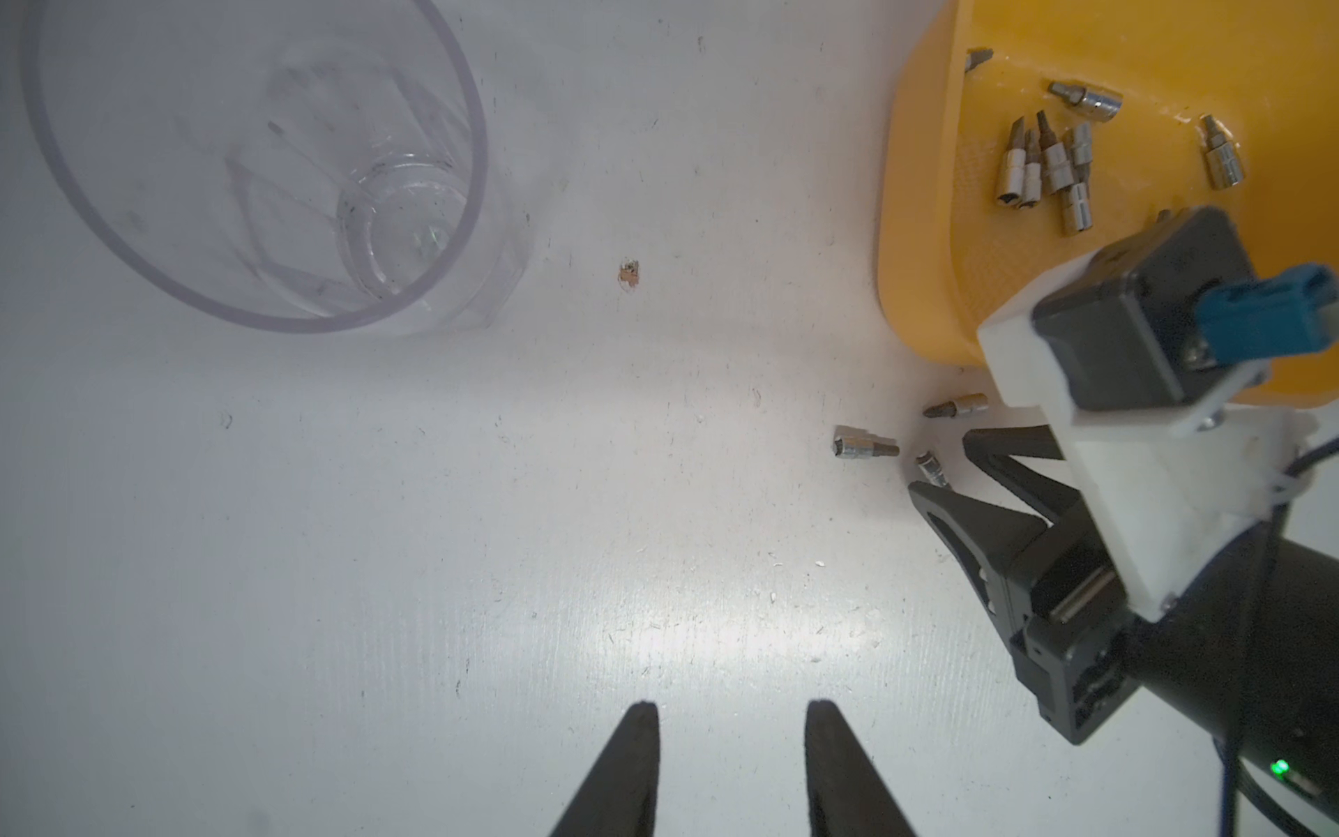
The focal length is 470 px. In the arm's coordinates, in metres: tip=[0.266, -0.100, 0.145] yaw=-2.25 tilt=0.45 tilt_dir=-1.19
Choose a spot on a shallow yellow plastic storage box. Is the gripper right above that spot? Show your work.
Shallow yellow plastic storage box: pixel (1234, 59)
Spot straight below the gripper: (628, 529)
Offset right in the image ≈ 0.279 m
Offset up in the image ≈ 0.205 m
Image right, in the arm's axes = (cos(yaw), sin(yaw)) = (cos(-2.25), sin(-2.25)) = (-0.628, -0.778)
Image up, in the arm's axes = (-sin(yaw), cos(yaw)) = (0.778, -0.628)
Move = offset right × image right + offset up × image up = 0.279 × (-0.628, -0.778) + 0.205 × (0.778, -0.628) = (-0.016, -0.346) m
New position = tip + move = (0.266, -0.100) + (-0.016, -0.346) = (0.250, -0.446) m
Distance to move = √((-0.016)² + (-0.346)²) = 0.346 m
Lined up (within 0.02 m)? 0.346 ≥ 0.02, so no
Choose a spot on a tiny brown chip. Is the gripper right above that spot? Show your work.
Tiny brown chip: pixel (630, 274)
Spot straight below the gripper: (628, 529)
Offset right in the image ≈ 0.001 m
Offset up in the image ≈ 0.107 m
Image right, in the arm's axes = (cos(yaw), sin(yaw)) = (cos(-2.25), sin(-2.25)) = (-0.628, -0.778)
Image up, in the arm's axes = (-sin(yaw), cos(yaw)) = (0.778, -0.628)
Move = offset right × image right + offset up × image up = 0.001 × (-0.628, -0.778) + 0.107 × (0.778, -0.628) = (0.083, -0.068) m
New position = tip + move = (0.266, -0.100) + (0.083, -0.068) = (0.349, -0.168) m
Distance to move = √(0.083² + (-0.068)²) = 0.107 m
Lined up (within 0.02 m)? 0.107 ≥ 0.02, so no
